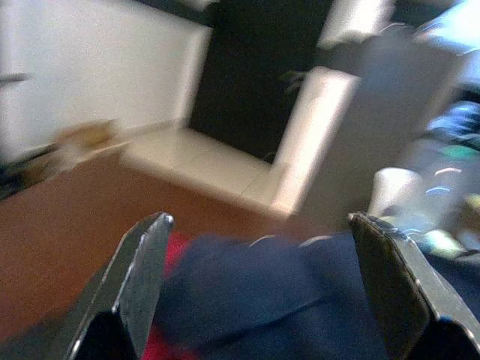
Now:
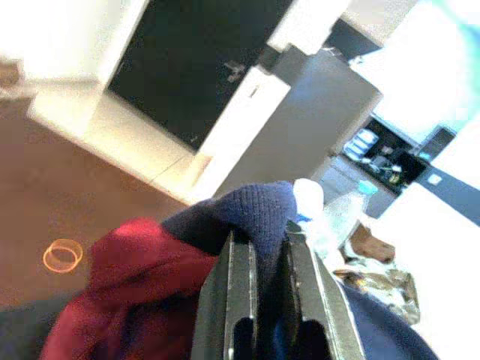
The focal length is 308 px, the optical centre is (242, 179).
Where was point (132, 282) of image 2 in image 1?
on the gripper
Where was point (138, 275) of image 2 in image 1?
on the gripper
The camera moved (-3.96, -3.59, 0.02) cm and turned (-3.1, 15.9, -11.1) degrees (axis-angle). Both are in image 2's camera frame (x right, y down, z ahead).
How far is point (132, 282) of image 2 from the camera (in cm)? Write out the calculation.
Same point in image 1: it moves with the camera, so can't triangulate
Estimated depth ≈ 9.9 cm
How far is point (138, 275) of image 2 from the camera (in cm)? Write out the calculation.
Same point in image 1: it moves with the camera, so can't triangulate
Estimated depth ≈ 9.8 cm
